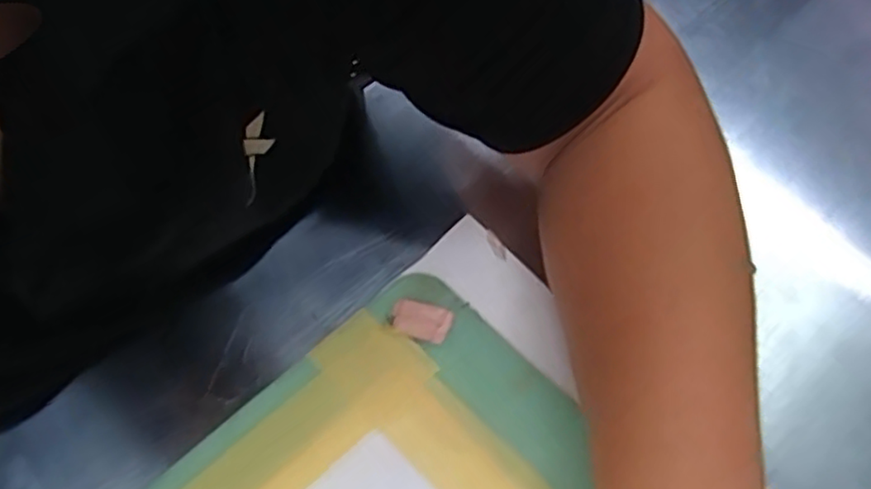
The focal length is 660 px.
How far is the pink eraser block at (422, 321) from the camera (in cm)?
35.7
